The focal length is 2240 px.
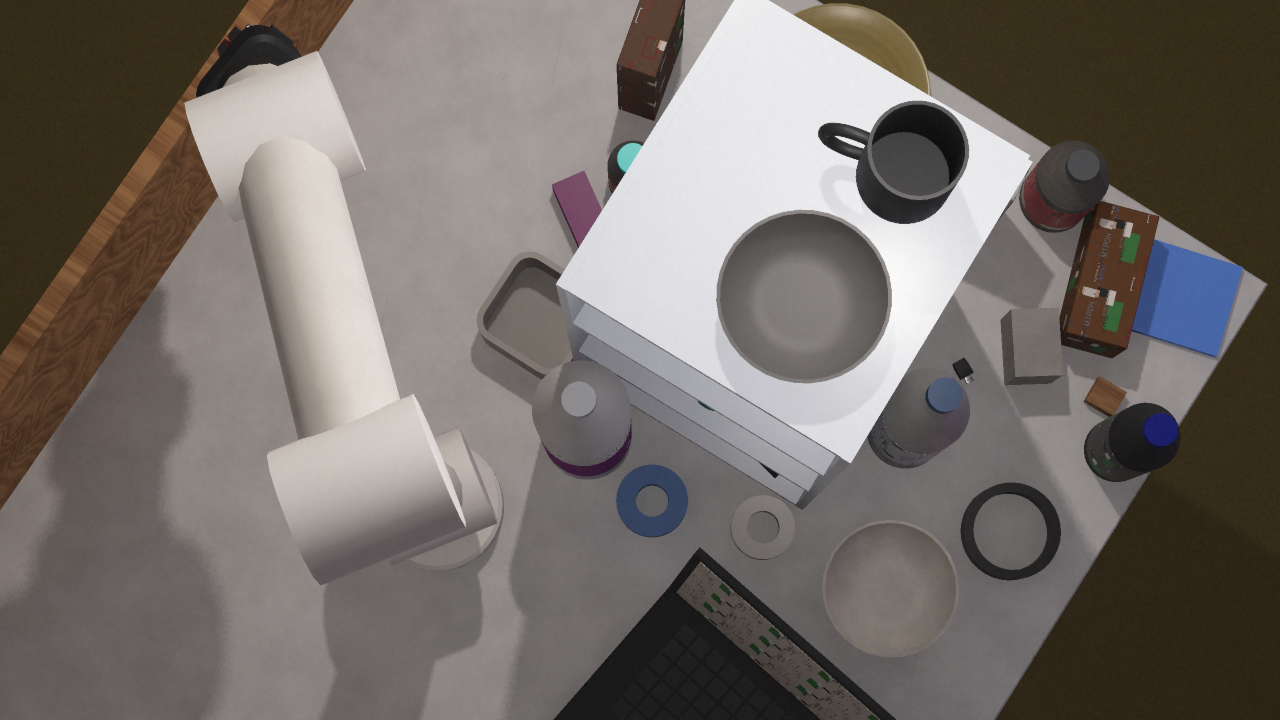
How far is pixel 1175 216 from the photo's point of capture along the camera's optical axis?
10.297 feet

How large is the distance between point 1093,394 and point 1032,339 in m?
0.096

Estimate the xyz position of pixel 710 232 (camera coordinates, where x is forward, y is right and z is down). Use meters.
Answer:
(1.724, 0.054, -0.098)

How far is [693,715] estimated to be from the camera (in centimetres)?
217.7

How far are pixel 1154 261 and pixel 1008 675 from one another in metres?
0.437

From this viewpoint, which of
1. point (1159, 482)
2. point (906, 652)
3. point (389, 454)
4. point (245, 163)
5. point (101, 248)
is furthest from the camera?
point (1159, 482)

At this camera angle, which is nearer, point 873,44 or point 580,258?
point 580,258

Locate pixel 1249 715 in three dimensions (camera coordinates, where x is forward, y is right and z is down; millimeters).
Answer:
(3046, 828, 483)

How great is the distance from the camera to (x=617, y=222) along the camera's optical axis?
1.726m

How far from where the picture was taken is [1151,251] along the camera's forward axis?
224.2cm

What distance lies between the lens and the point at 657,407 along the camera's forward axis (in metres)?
2.222

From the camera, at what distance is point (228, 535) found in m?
2.214

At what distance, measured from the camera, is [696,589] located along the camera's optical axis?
210.8 centimetres

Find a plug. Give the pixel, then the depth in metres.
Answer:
(963, 370), 2.227 metres

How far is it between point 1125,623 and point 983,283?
0.979 m

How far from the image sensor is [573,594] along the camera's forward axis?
220.6cm

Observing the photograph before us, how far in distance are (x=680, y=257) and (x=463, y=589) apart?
1.994 feet

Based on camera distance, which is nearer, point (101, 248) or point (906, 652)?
point (101, 248)
